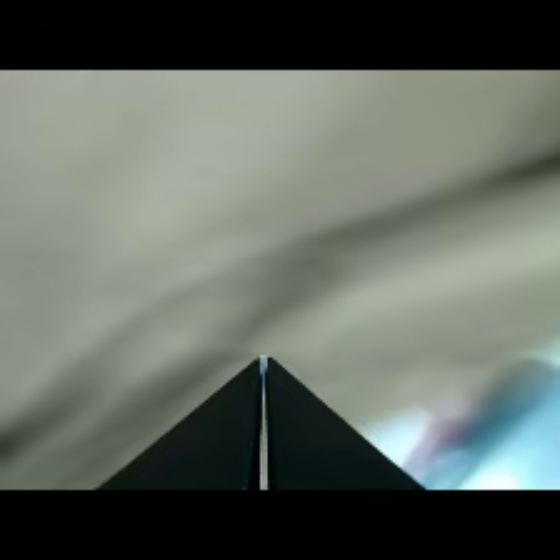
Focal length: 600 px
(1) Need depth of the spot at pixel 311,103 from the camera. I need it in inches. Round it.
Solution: Depth: 8 inches.
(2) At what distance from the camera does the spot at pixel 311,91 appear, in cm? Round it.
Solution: Maybe 19 centimetres.
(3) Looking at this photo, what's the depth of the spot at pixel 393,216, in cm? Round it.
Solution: 24 centimetres or so.
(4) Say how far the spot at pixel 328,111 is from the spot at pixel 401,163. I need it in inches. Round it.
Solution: Somewhere around 2 inches.
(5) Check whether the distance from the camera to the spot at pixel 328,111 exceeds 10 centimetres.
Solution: yes
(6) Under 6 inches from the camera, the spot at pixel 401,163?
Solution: no
